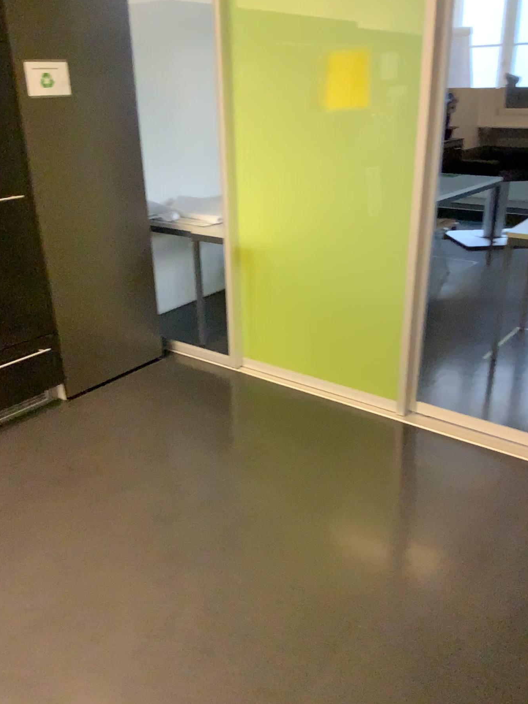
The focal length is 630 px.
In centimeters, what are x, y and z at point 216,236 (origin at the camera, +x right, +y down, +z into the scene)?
(-27, -65, 352)

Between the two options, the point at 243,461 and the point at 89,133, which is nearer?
the point at 243,461

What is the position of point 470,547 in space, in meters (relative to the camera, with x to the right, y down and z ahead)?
(0.70, 0.67, 2.14)

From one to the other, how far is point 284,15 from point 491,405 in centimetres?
203

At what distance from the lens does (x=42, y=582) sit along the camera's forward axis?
2.02 m

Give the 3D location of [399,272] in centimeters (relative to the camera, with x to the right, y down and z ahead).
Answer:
(59, -35, 273)

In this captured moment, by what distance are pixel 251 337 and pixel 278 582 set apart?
1.64 meters

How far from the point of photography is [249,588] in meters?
1.99

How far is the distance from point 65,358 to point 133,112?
130cm

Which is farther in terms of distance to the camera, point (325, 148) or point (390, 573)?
point (325, 148)

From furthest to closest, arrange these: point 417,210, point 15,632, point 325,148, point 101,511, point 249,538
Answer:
point 325,148, point 417,210, point 101,511, point 249,538, point 15,632

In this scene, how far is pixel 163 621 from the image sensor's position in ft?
6.13

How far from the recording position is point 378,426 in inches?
115

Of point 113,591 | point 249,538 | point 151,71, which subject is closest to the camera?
point 113,591

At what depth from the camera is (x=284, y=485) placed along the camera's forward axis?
2.51 meters

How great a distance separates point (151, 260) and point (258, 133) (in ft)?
3.47

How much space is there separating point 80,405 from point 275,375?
3.37ft

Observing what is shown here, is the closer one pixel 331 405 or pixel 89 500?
pixel 89 500

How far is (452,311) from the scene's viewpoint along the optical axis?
14.2 feet

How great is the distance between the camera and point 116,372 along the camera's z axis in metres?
3.48

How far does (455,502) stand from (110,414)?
167 centimetres

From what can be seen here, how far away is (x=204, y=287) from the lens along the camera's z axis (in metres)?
3.79

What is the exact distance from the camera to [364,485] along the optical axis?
2.50 metres
